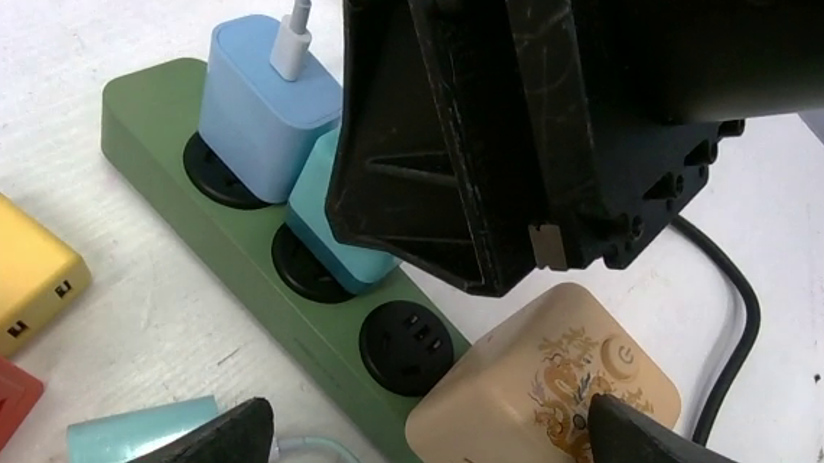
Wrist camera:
the beige cube adapter at [547, 411] offset left or right ... right by 1.2 inches
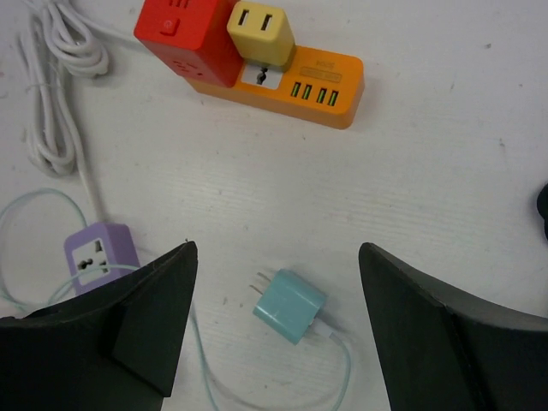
the purple socket strip offset left or right ... left by 6.2 inches
